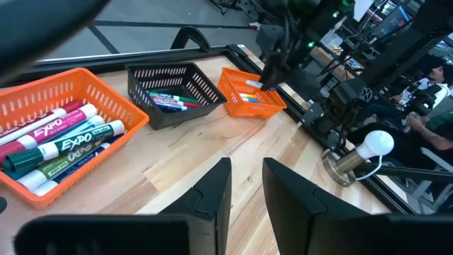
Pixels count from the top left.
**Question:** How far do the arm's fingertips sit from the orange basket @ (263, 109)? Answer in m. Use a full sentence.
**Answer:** Measured at the fingertips, my distance to the orange basket @ (263, 109) is 0.43 metres.

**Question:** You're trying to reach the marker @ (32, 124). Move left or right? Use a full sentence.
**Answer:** To bring the tool in line with the marker @ (32, 124), nudge it left.

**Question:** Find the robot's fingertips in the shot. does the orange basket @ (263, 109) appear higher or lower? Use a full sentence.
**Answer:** The orange basket @ (263, 109) is higher in the shot.

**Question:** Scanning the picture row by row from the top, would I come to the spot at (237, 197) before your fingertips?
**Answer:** No.

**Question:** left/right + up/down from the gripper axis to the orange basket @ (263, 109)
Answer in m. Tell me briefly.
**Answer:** Move 0.07 metres right and 0.08 metres down.

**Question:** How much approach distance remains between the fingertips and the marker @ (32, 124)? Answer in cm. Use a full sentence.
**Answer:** Ignoring sideways offset, the marker @ (32, 124) is ahead of the fingertips along the gripper's axis by 14 centimetres.

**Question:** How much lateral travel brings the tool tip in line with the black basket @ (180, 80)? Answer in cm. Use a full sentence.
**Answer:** The lateral offset of the black basket @ (180, 80) from the gripper fingertips is 11 centimetres left.

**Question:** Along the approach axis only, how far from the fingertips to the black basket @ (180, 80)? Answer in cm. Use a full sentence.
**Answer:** The approach-axis offset between the TCP and the black basket @ (180, 80) is 37 centimetres.

